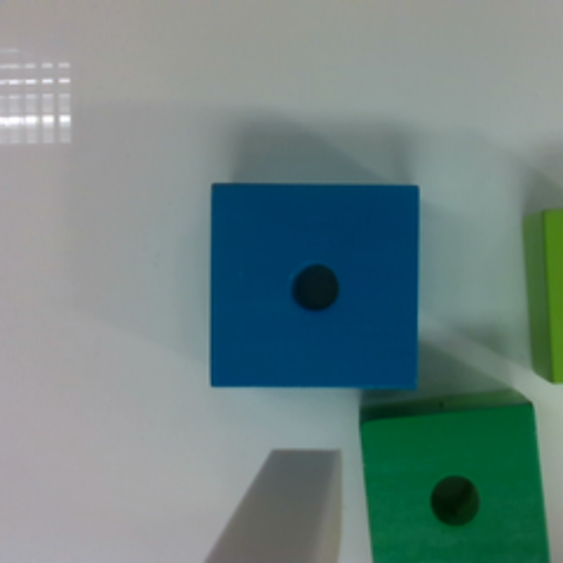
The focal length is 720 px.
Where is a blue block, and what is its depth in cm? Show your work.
Pixel: (275, 231)
Endpoints: (212, 287), (416, 287)
Apparent size = 416 - 212 = 204 px
Actual size: about 6.9 cm
Depth = focal length * actual size / apparent size = 720 * 6.9 / 204 = 24.4 cm
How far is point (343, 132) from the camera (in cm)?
27.0
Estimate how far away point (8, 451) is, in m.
0.27
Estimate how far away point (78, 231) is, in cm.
27.0
